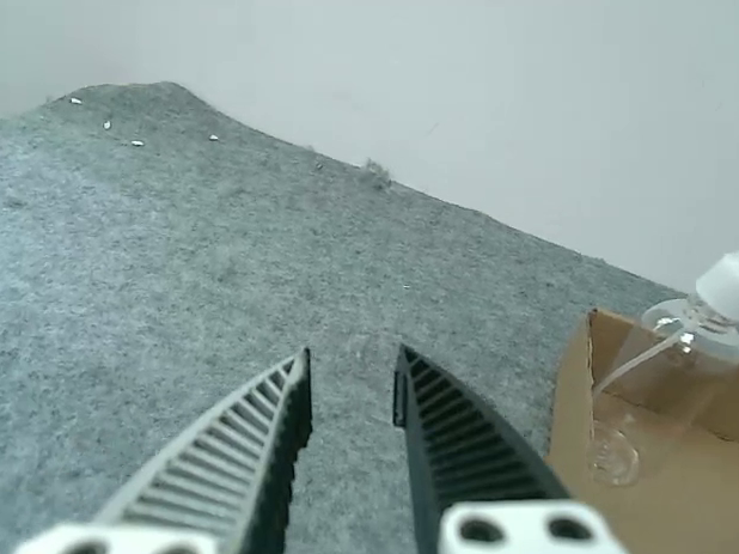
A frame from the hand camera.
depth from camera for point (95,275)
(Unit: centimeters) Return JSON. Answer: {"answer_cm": 35.1}
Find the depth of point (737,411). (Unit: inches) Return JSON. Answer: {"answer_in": 13.2}
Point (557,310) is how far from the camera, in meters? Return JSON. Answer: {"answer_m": 0.433}
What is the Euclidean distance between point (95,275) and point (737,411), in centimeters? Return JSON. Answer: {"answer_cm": 41.6}
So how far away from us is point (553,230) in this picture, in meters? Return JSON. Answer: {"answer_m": 0.549}
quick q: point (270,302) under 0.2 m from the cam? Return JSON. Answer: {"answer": false}
